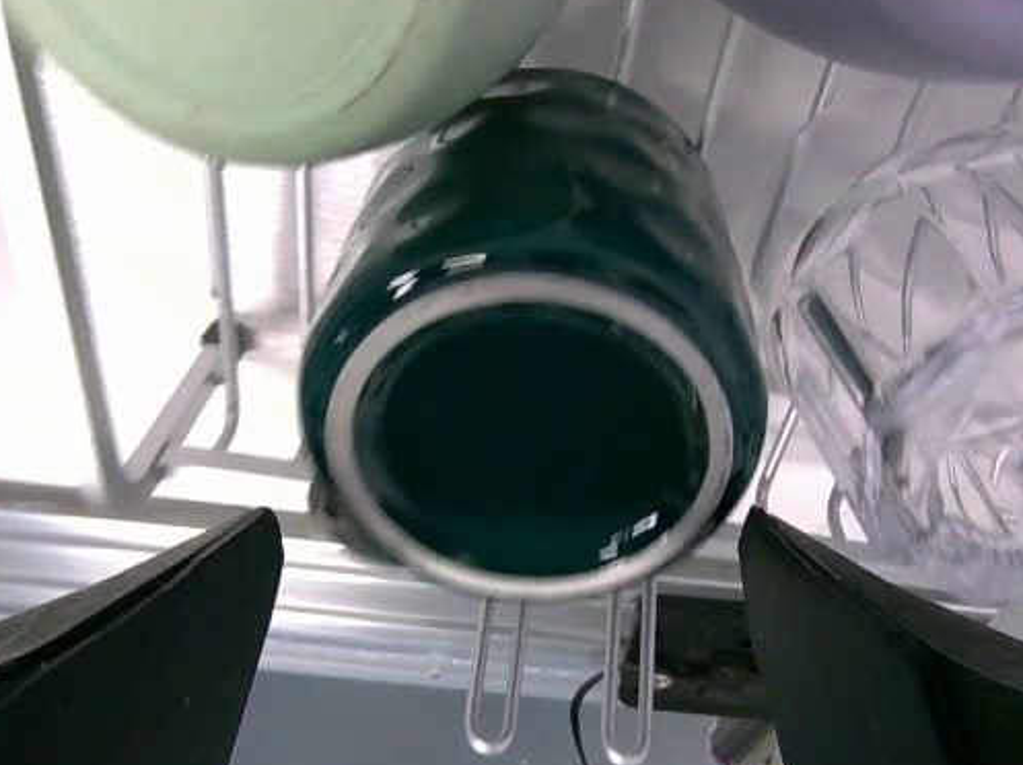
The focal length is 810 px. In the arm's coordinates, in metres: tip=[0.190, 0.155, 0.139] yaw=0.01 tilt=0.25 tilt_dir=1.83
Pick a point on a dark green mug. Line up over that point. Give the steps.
Dark green mug: pixel (534, 391)
Going straight down, the gripper lands at: (506, 529)
Error right in the picture: about 0.005 m
Error up in the picture: about 0.029 m
Picture right, in the arm's axes = (cos(yaw), sin(yaw)) = (cos(0.01), sin(0.01)) = (1.000, 0.010)
Picture up, in the arm's axes = (-sin(yaw), cos(yaw)) = (-0.010, 1.000)
Move = error right * picture right + error up * picture up = 0.005 * (1.000, 0.010) + 0.029 * (-0.010, 1.000) = (0.005, 0.029) m
Target = tip + move = (0.190, 0.155) + (0.005, 0.029) = (0.195, 0.184) m
Distance to move = sqrt(0.005^2 + 0.029^2) = 0.029 m
Already lined up (within 0.02 m)? 0.029 >= 0.02, so no
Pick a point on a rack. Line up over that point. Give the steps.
Rack: pixel (132, 476)
Going straight down, the gripper lands at: (506, 529)
Error right in the picture: about -0.105 m
Error up in the picture: about -0.032 m (as if seen from straight overhead; perspective puts the point's pixel above the landing spot)
Picture right, in the arm's axes = (cos(yaw), sin(yaw)) = (cos(0.01), sin(0.01)) = (1.000, 0.010)
Picture up, in the arm's axes = (-sin(yaw), cos(yaw)) = (-0.010, 1.000)
Move = error right * picture right + error up * picture up = -0.105 * (1.000, 0.010) + (-0.032) * (-0.010, 1.000) = (-0.105, -0.033) m
Target = tip + move = (0.190, 0.155) + (-0.105, -0.033) = (0.085, 0.122) m
Distance to move = sqrt((-0.105)^2 + (-0.033)^2) = 0.110 m
Already lined up (within 0.02 m)? 0.110 >= 0.02, so no
